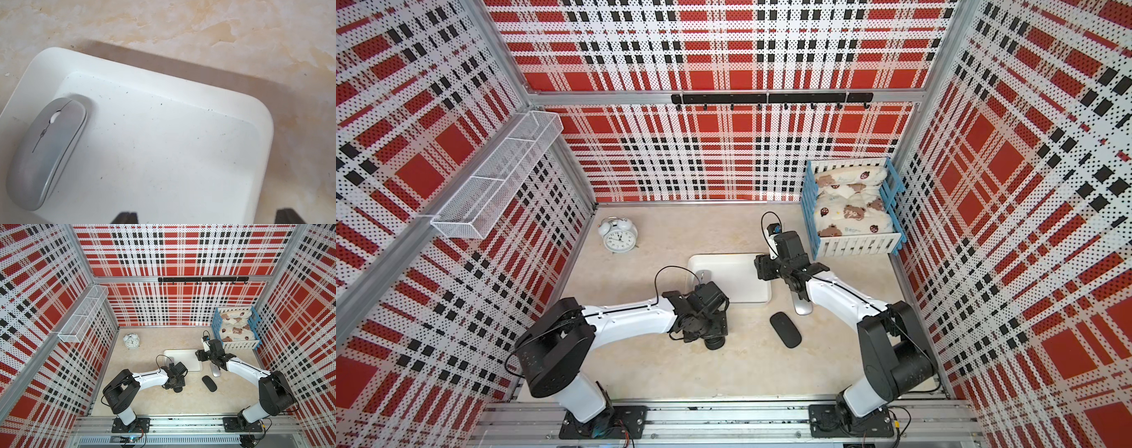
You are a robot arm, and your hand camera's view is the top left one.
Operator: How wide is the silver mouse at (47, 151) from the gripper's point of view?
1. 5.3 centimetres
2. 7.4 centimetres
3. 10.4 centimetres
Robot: 1
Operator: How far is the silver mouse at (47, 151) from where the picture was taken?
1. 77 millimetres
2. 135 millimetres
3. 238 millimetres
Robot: 3
